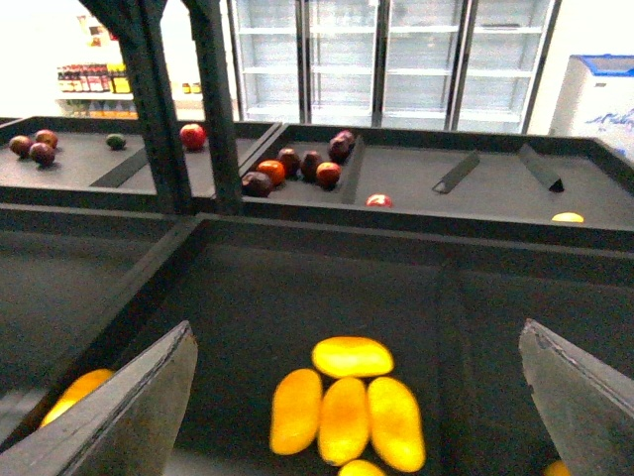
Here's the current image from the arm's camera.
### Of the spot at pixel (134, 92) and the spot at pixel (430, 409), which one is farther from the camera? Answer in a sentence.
Of the spot at pixel (430, 409) and the spot at pixel (134, 92), the one farther from the camera is the spot at pixel (134, 92).

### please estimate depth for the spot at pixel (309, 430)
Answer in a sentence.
Measured from the camera, the spot at pixel (309, 430) is 0.482 m away.

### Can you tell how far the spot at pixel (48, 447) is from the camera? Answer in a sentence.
The spot at pixel (48, 447) appears at a camera distance of 0.062 m.

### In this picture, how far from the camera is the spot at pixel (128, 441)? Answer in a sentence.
Along the camera's viewing axis, the spot at pixel (128, 441) is 0.073 m out.

